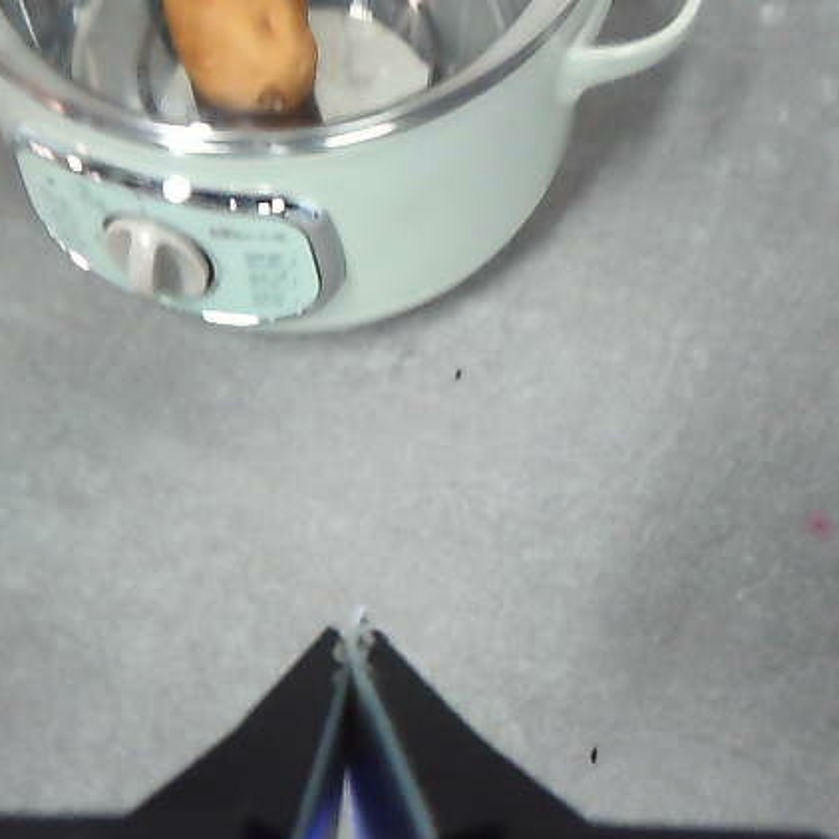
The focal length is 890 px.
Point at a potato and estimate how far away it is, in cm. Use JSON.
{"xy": [249, 50], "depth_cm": 34.1}
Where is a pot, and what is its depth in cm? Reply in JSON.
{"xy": [329, 217], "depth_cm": 30.2}
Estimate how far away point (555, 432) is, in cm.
38.6
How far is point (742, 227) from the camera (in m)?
0.414
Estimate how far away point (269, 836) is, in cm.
6.8
